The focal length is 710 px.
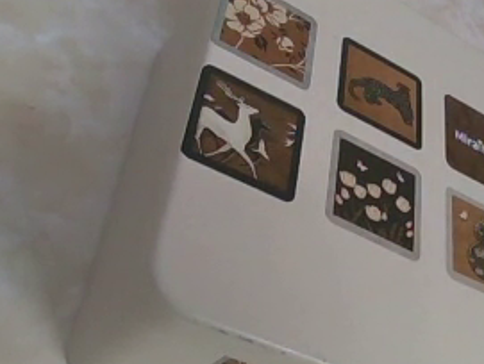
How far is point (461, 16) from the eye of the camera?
506 millimetres

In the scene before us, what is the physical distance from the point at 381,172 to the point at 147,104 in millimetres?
117

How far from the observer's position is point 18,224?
26.3 cm

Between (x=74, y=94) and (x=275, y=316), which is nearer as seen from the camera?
(x=275, y=316)

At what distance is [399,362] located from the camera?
0.209 metres

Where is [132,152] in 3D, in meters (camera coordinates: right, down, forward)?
(-0.046, -0.012, 0.297)

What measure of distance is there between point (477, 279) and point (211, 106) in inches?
4.39

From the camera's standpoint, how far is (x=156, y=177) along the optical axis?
0.214 metres

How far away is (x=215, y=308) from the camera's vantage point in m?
0.187

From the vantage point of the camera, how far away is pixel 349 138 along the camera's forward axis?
0.807 feet

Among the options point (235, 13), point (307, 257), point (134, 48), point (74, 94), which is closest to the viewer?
point (307, 257)

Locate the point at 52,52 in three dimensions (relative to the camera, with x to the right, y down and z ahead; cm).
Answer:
(-8.2, -5.6, 30.8)

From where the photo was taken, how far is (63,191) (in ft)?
0.912

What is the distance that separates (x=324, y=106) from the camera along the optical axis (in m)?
0.247

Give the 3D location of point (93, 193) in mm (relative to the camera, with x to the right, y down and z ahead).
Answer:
(-59, 5, 285)

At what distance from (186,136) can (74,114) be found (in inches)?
4.10

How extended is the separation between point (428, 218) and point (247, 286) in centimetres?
8.3

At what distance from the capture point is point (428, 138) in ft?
0.881

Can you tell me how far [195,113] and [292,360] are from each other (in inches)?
3.12

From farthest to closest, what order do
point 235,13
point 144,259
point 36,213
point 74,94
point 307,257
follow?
point 74,94 → point 36,213 → point 235,13 → point 307,257 → point 144,259

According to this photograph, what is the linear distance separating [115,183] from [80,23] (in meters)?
0.083

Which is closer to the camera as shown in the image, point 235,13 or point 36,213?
point 235,13
